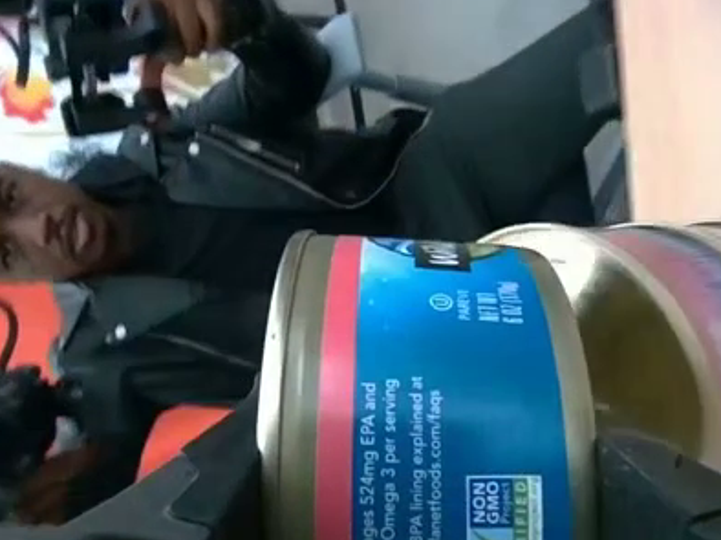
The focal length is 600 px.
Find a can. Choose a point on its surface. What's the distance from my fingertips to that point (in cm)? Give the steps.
Where the fingertips would meet: at (412, 404), depth ≈ 10.9 cm
Can: at (425, 421), depth ≈ 7.8 cm
Ahead = object depth − fingertip depth = 7.8 − 10.9 = -3.1 cm
Right of the fingertips ≈ -0.1 cm
Down from the fingertips ≈ -0.3 cm
Total distance = √(ahead² + right² + down²) = √((-3.1)² + (-0.1)² + (-0.3)²) = 3.1 cm
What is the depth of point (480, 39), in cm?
157.9
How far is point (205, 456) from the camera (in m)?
0.07
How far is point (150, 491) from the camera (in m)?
0.07
